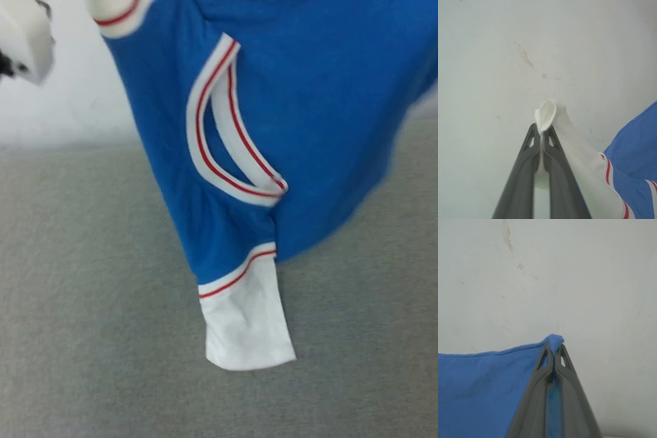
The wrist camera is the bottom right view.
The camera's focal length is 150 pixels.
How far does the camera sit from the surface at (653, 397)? About 50.1 cm.
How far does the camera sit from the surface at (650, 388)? About 48.9 cm.
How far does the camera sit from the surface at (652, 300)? About 38.4 cm.
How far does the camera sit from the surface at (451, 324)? About 51.4 cm.
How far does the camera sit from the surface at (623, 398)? About 52.4 cm.
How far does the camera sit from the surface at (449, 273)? About 45.8 cm.
